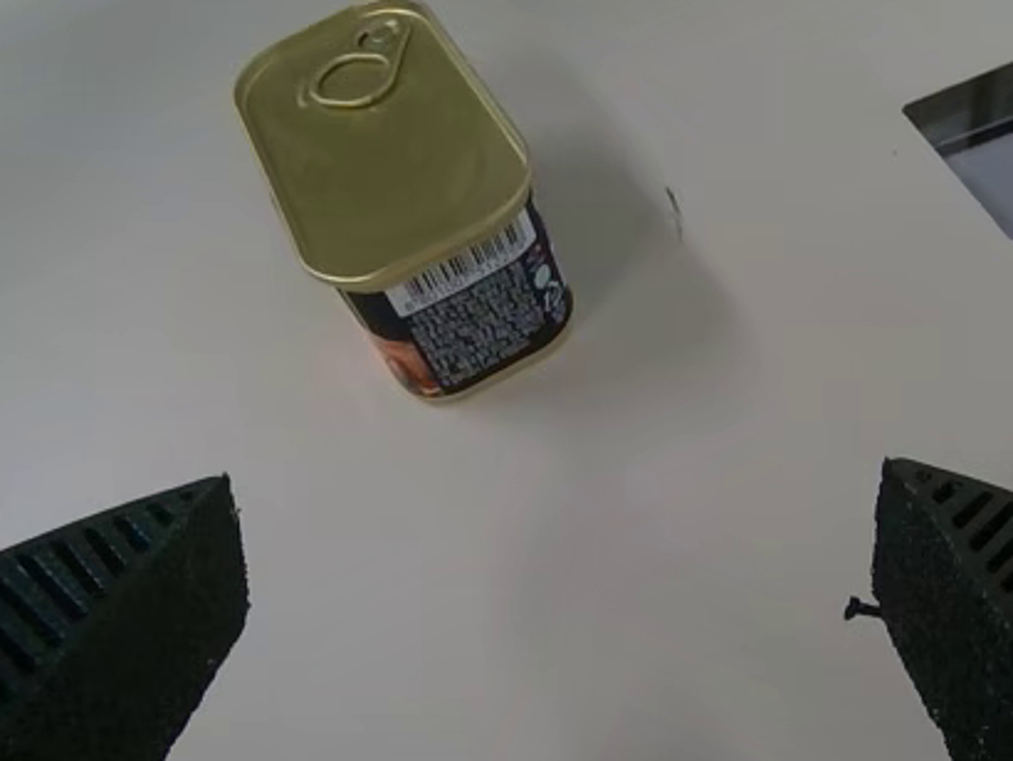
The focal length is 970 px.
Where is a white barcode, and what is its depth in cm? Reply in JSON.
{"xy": [485, 258], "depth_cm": 21.8}
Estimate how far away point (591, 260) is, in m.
0.263
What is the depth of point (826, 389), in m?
0.223
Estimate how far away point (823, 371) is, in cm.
22.6
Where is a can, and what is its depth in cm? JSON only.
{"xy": [396, 164], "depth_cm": 22.8}
